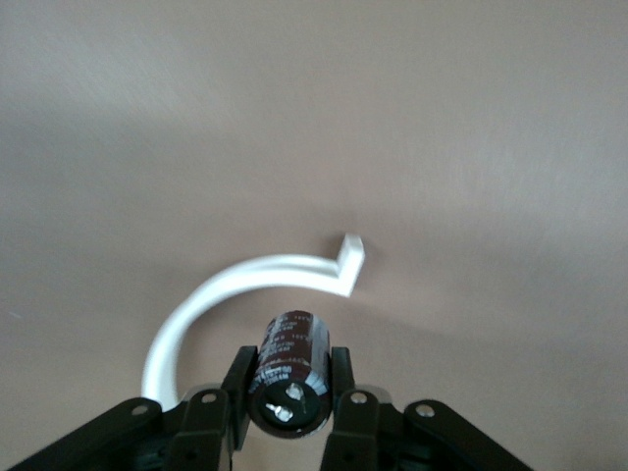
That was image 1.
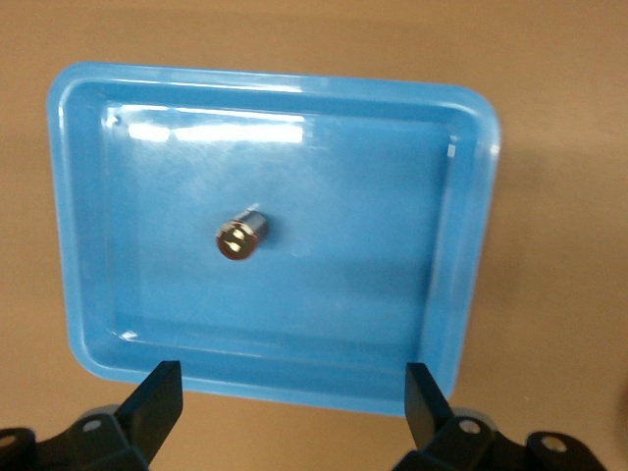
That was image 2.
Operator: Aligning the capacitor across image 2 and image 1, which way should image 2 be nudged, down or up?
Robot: down
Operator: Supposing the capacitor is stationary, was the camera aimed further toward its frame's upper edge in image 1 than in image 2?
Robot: yes
